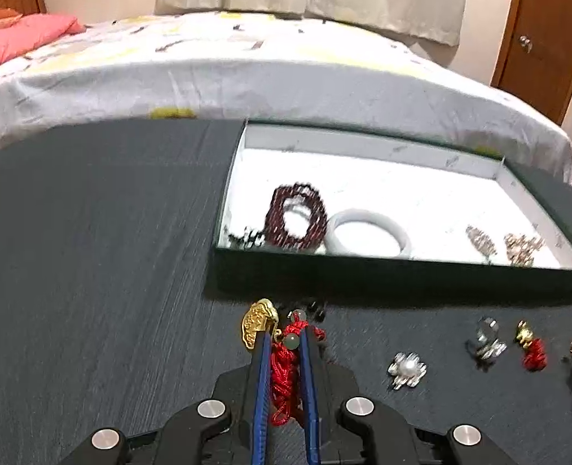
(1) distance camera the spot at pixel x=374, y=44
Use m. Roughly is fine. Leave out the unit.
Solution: 0.98
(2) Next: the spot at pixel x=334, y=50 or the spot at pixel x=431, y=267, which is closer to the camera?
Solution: spot at pixel x=431, y=267
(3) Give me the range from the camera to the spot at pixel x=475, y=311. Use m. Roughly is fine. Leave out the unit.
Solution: 0.22
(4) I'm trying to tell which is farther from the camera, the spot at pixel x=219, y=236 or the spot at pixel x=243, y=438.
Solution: spot at pixel x=219, y=236
